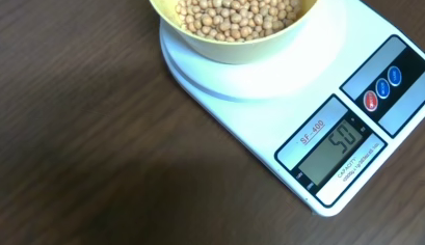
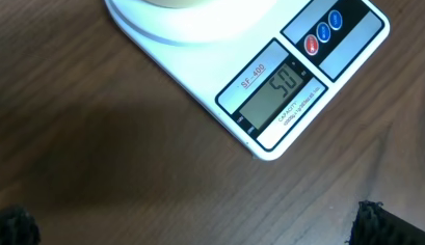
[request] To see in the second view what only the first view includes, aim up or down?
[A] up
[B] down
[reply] [A]
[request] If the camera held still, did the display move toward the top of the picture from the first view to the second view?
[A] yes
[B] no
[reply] [A]
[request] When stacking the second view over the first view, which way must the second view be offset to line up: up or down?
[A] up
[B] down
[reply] [B]
